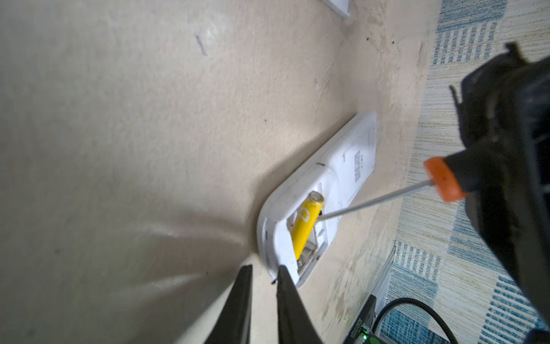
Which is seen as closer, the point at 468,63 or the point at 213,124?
the point at 213,124

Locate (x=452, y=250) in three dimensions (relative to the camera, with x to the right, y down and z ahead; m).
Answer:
(0.455, 0.191, 0.462)

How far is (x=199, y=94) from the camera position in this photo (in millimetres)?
69

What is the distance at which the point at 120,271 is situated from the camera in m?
0.06

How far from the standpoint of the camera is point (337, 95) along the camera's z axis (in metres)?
0.14

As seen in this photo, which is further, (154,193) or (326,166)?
(326,166)

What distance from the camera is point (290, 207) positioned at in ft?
0.31

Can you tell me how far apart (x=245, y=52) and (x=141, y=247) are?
3.07 inches

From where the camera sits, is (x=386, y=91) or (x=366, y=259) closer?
(x=386, y=91)

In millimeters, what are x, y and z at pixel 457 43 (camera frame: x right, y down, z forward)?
(429, -253, 425)

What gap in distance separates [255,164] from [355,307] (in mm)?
338

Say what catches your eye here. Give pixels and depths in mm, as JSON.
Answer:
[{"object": "orange-and-black-handled screwdriver", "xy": [443, 182], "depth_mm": 80}, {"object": "beige mottled tabletop", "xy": [119, 119], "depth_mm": 54}]

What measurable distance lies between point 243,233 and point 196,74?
0.228 feet

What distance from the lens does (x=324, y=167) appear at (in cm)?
11.2

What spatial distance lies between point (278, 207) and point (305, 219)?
1.7 centimetres

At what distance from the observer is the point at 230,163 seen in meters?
0.08

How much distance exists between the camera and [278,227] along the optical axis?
0.09 meters

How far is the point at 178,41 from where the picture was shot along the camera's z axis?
61 mm
